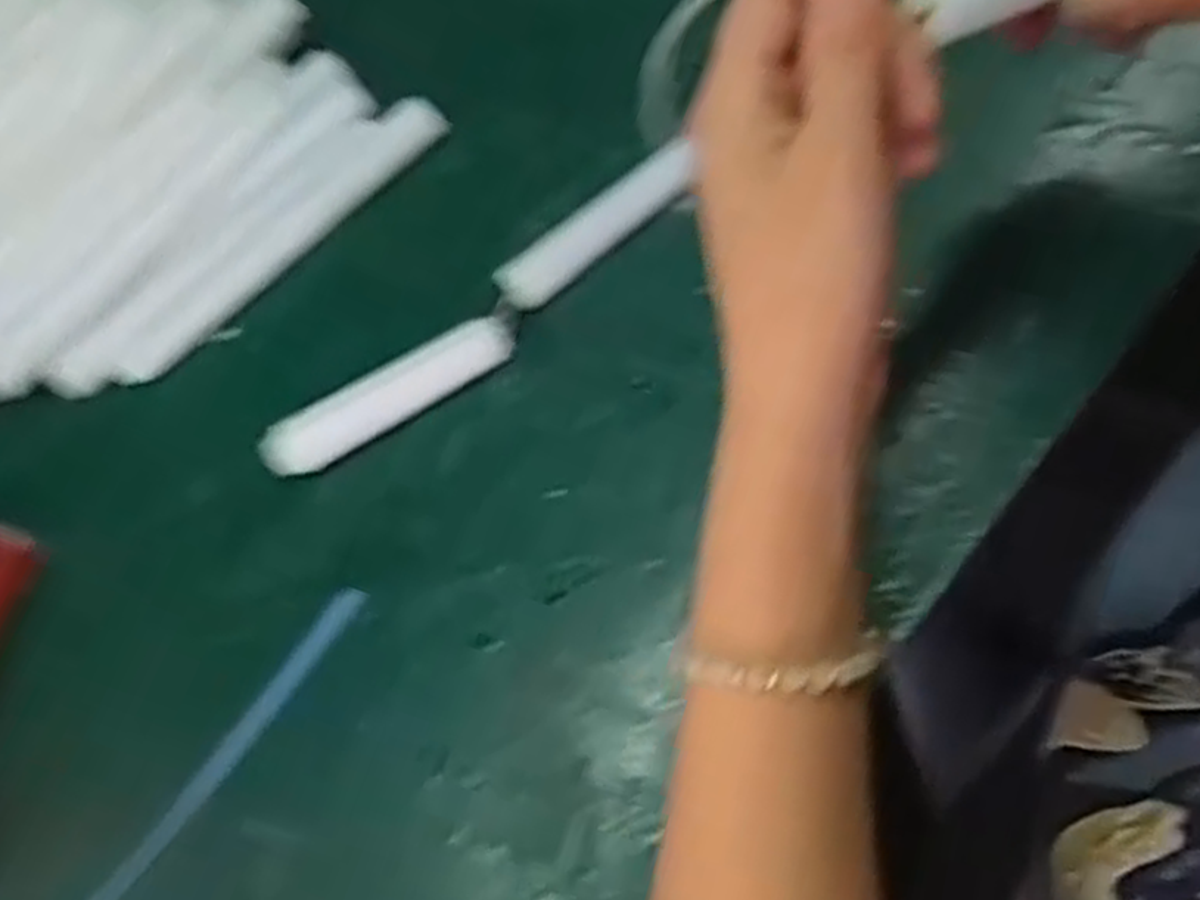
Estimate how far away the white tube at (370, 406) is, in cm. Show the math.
Endpoints: (265, 464), (513, 333)
True size: about 10.2 cm
Size in pixels = sqrt((513 - 265)^2 + (464 - 333)^2) = 280 px
Focal length: about 1170 px
Distance = focal length * true size / size in pixels = 1170 * 10.2 / 280 = 42.6 cm
